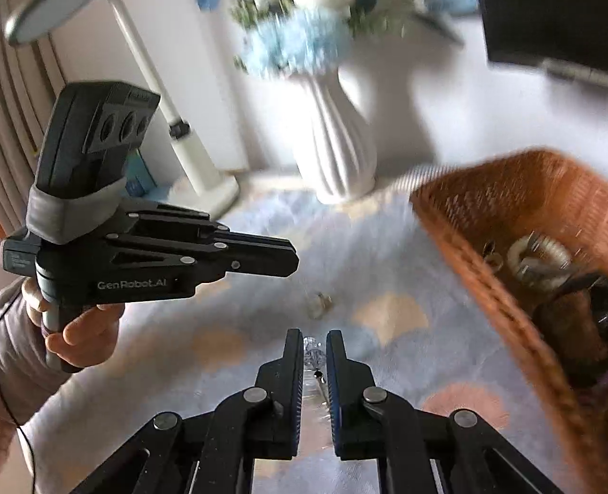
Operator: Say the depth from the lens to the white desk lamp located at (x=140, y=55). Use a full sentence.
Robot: From the lens, the white desk lamp located at (x=140, y=55) is about 12.6 in away.
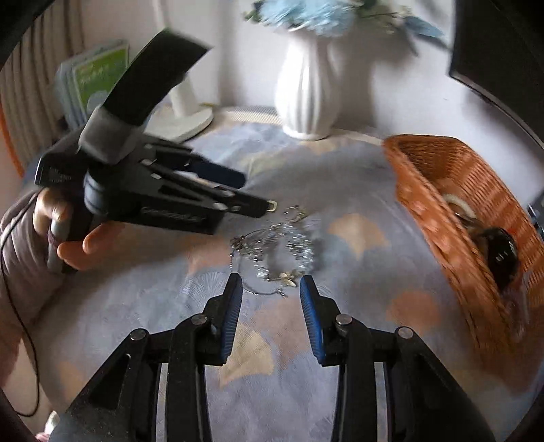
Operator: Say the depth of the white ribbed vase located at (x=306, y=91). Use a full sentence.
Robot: From the lens, the white ribbed vase located at (x=306, y=91) is about 8.8 in away.
